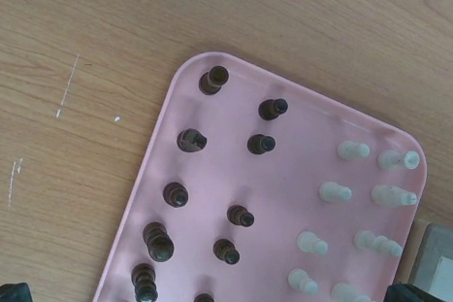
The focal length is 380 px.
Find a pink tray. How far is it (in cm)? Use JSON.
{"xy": [276, 183], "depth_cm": 29.5}
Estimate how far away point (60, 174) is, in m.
0.264
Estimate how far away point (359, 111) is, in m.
0.310
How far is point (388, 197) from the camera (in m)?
0.293
